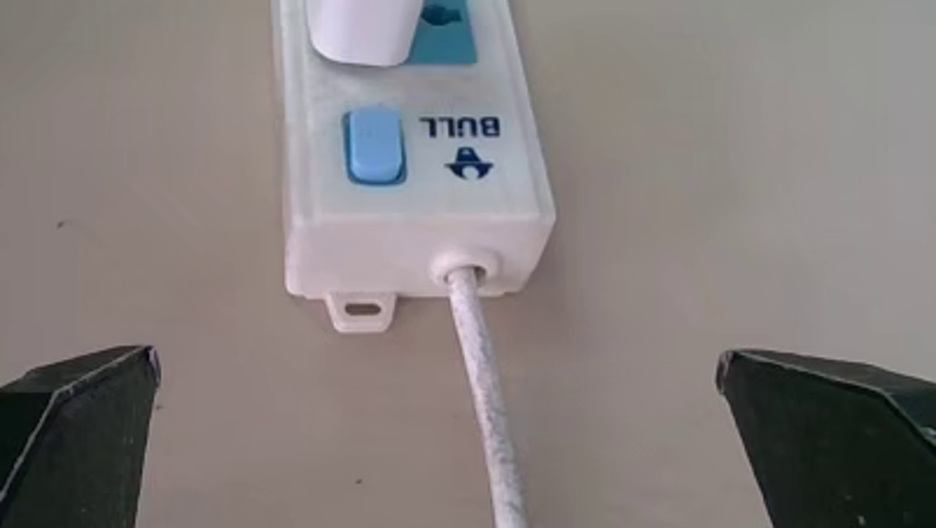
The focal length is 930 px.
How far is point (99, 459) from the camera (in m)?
0.083
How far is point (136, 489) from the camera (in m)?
0.100
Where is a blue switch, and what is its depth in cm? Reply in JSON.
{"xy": [372, 129], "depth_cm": 18.8}
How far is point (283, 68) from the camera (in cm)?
20.2
